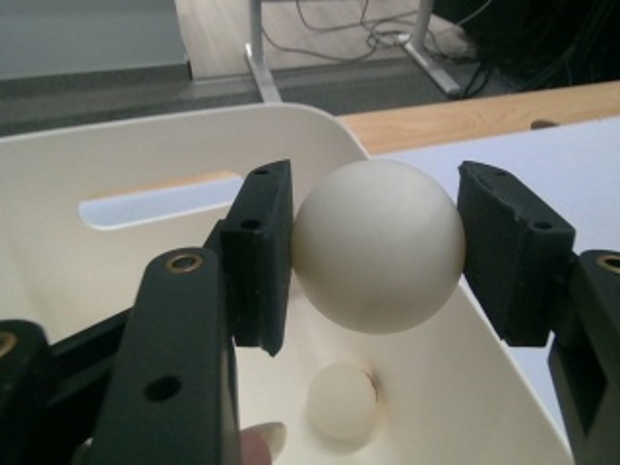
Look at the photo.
### Tell me by how much pixel [262, 59] is farther from the camera than the smooth off-white ball near [380, 245].
~1697 mm

### Tell me by how much pixel [341, 448] is farther from the camera than pixel [142, 140].
~33 mm

### Tell me by how much pixel [316, 30] is farther from the camera than pixel [403, 117].
~1662 mm

### Tell me by how much pixel [235, 128] is farther from the camera than pixel [485, 262].
~122 mm

### Calculate the distance from the smooth off-white ball near [380, 245] to pixel [235, 128].
~144 mm

### what's the real distance pixel [262, 59] to pixel [341, 448]
~1784 mm

